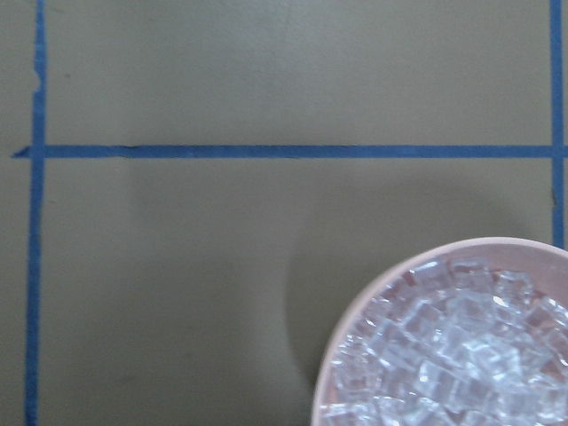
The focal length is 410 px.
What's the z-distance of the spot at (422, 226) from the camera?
32.2cm
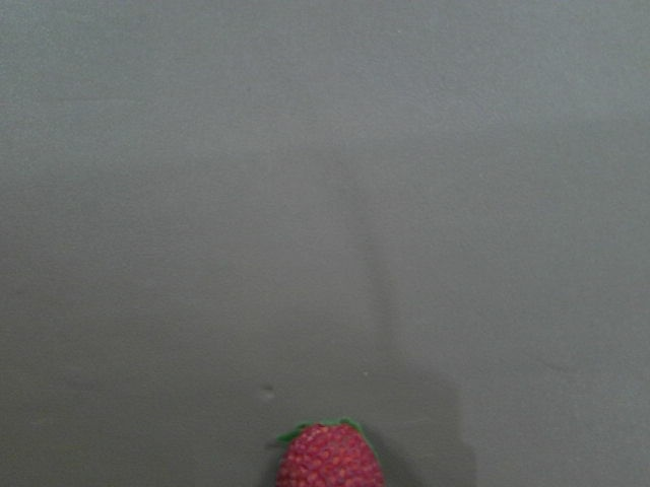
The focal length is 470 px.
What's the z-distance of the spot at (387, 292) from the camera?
15.4cm
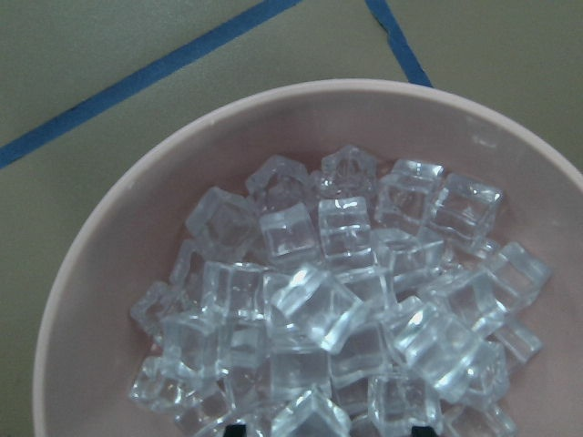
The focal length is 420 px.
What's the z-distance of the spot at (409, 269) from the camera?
17.4cm
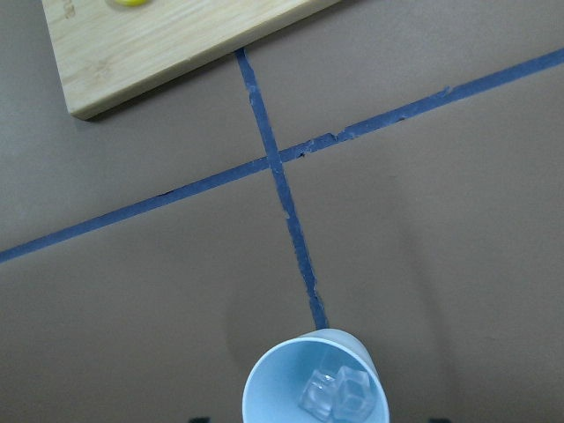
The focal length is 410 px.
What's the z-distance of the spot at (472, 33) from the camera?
28.8cm
